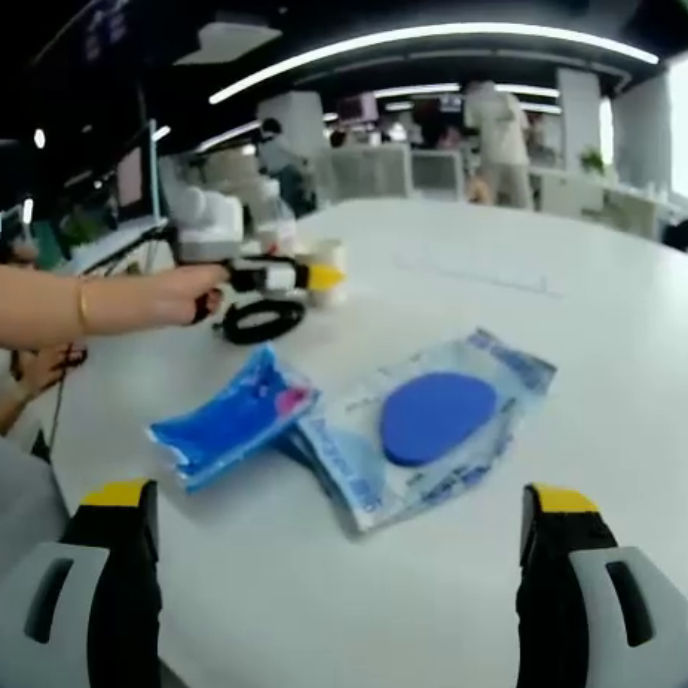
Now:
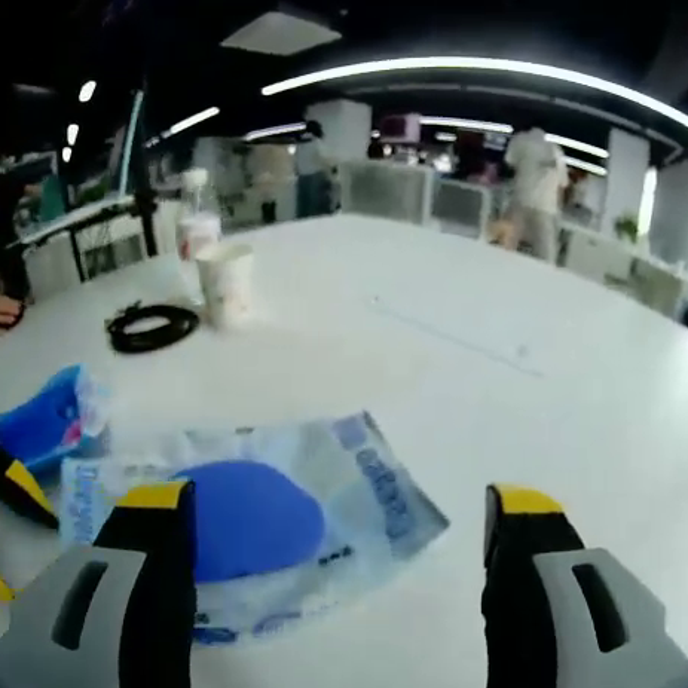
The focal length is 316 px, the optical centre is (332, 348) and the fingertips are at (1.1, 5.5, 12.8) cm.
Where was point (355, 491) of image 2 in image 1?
[499, 368]
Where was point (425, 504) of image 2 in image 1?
[540, 363]
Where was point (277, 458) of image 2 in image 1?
[445, 366]
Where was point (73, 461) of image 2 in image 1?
[304, 419]
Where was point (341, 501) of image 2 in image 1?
[495, 376]
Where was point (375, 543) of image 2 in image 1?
[524, 392]
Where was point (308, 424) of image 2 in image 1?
[453, 342]
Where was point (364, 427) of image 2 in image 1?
[482, 337]
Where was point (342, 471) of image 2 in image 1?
[487, 361]
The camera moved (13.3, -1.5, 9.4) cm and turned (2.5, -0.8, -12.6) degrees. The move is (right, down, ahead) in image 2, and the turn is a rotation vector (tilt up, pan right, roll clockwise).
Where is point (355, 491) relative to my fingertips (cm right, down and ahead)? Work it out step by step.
In image 1: (499, 368)
Lens distortion: too large to triangulate
Depth by eye ≈ 15.9 cm
Right of the camera ≈ 1.3 cm
Down from the camera ≈ 7.7 cm
Offset = (right, down, depth) − fingertips = (1.3, 7.7, 15.9) − (1.1, 5.5, 12.8) = (0.2, 2.2, 3.1) cm
Between the fingers? no
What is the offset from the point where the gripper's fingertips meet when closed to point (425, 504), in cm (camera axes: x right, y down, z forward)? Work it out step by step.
In image 1: (540, 363)
Lens distortion: too large to triangulate
Depth by eye ≈ 14.1 cm
Right of the camera ≈ 4.7 cm
Down from the camera ≈ 7.9 cm
Offset = (right, down, depth) − fingertips = (4.7, 7.9, 14.1) − (1.1, 5.5, 12.8) = (3.6, 2.4, 1.3) cm
Between the fingers? no
